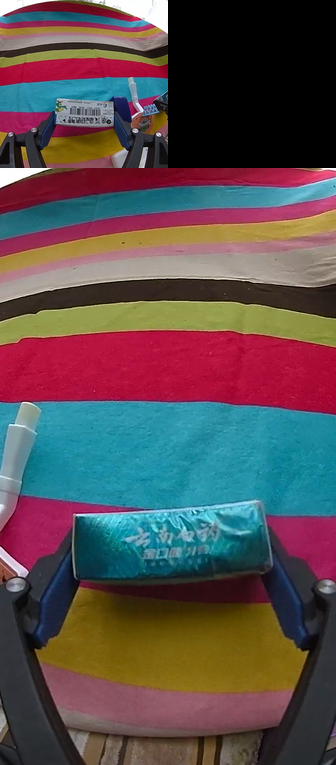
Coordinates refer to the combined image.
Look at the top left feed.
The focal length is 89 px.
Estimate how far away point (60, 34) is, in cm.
27.8
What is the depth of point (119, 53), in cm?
26.1
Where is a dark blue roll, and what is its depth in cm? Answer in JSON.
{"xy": [122, 104], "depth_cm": 13.4}
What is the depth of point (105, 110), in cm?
10.6
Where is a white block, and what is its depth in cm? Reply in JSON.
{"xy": [116, 160], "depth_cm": 8.9}
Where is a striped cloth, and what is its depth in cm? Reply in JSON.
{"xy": [71, 69], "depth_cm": 19.3}
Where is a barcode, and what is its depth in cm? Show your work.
Pixel: (84, 111)
Edge pixels: (69, 111), (100, 113)
Apparent size = √((100 - 69)² + (113 - 111)²) = 31 px
Real size ≈ 3.7 cm
Depth = focal length · real size / apparent size = 89 · 3.7 / 31 = 10.6 cm
